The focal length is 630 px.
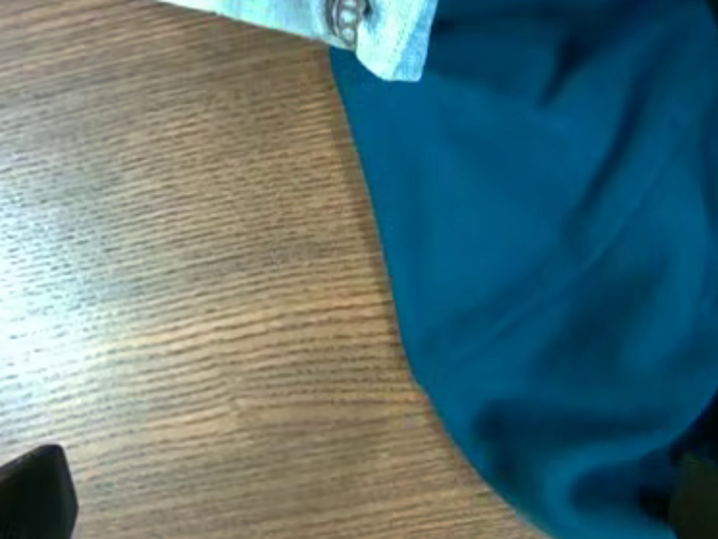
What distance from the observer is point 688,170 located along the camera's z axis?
0.470 feet

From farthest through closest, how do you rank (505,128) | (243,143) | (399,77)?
(243,143)
(505,128)
(399,77)

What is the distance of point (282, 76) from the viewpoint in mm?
177

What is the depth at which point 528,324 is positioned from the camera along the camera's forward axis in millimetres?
166

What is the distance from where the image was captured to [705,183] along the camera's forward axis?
5.66 inches

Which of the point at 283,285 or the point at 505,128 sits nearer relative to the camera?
the point at 505,128

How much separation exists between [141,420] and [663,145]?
0.159m

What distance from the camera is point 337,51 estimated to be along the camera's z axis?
16.6cm

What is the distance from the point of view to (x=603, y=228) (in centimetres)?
15.5

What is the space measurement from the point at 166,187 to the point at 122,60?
39 millimetres

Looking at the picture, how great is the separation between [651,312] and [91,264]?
0.509ft

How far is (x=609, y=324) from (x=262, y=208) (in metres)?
0.099

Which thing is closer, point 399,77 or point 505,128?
point 399,77

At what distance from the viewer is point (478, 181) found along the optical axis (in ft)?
0.536

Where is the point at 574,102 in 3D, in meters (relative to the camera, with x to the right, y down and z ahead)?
(0.052, -0.040, 0.147)

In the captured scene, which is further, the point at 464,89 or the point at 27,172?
the point at 27,172

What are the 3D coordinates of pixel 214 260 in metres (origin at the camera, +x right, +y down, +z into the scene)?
(-0.041, -0.003, 0.181)

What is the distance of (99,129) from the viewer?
0.598ft

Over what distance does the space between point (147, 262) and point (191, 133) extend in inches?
1.55

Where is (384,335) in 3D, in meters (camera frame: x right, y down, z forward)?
(0.007, 0.019, 0.178)

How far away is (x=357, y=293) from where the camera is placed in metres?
0.178

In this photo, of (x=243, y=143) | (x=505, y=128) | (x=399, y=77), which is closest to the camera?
(x=399, y=77)
